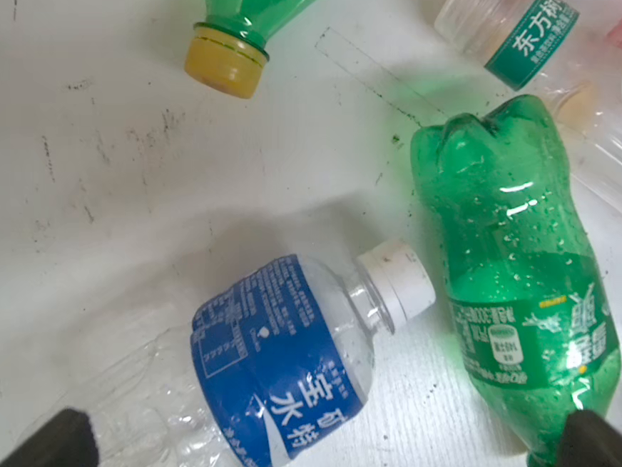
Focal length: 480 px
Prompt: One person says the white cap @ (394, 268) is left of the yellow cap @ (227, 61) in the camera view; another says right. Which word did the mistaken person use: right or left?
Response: left

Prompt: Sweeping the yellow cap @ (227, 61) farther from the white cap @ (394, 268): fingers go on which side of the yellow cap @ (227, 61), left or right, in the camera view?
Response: right

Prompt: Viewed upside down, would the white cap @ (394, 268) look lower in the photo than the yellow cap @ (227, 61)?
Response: no

